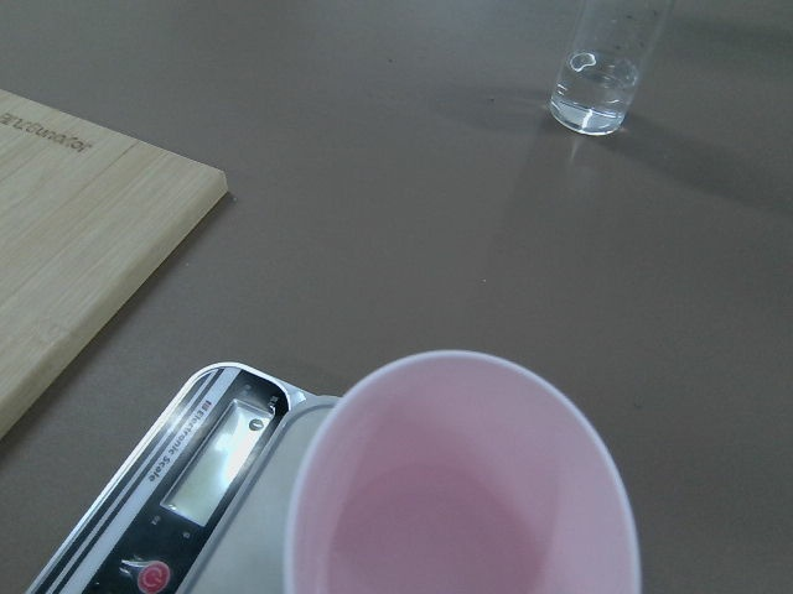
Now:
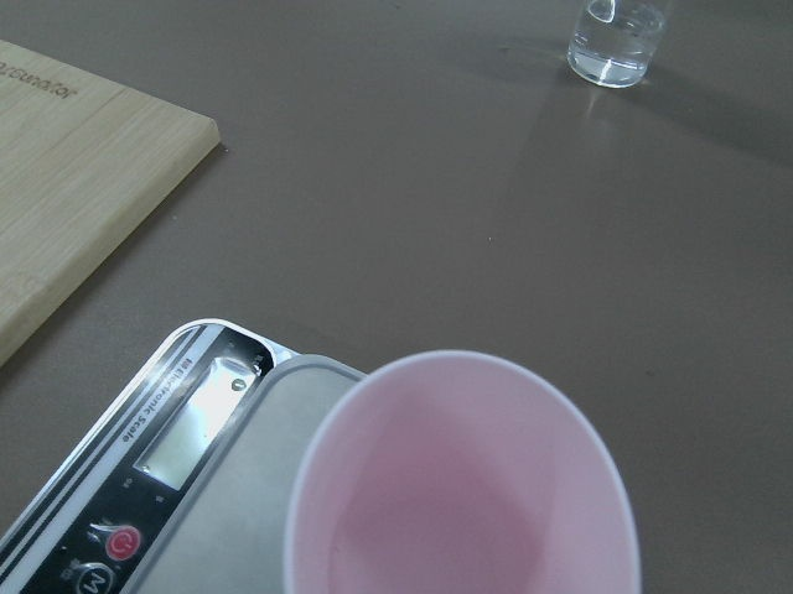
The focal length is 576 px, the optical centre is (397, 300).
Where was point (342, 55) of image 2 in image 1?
[340, 106]
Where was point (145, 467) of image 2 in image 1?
[171, 505]
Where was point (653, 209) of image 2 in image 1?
[635, 250]
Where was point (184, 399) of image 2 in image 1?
[205, 439]
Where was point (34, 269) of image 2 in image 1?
[57, 316]
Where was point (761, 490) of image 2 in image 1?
[743, 513]
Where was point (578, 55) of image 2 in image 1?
[560, 104]
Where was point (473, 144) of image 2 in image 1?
[466, 190]
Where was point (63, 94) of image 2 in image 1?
[79, 148]
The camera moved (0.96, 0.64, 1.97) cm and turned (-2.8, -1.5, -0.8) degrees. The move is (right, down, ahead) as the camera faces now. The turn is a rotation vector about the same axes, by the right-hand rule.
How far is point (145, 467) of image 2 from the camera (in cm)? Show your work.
In image 1: (171, 505)
Lens distortion: small
Corrected for the turn = (171, 505) rotated by (2.8, 1.5, 0.8) degrees = (189, 469)
Disparity in x = 189 - 145 = 44 px
Pixels from centre = 189 - 397 = -208 px
Depth = (focal length * move right - pixels from centre * move ahead) / disparity = (576 * 0.96 - (-208) * 1.97) / 44 = (552.96 - (-409.76)) / 44 = 962.72 / 44 = 21.9 cm
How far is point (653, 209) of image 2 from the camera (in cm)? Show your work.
In image 1: (635, 250)
Lens distortion: small
Corrected for the turn = (635, 250) rotated by (2.8, 1.5, 0.8) degrees = (655, 224)
Disparity in y = 224 - 209 = 15 px
Pixels from centre = 224 - 300 = -76 px
Depth = (focal length * move down - pixels from centre * move ahead) / disparity = (576 * 0.64 - (-76) * 1.97) / 15 = (368.64 - (-149.72)) / 15 = 518.36 / 15 = 34.6 cm
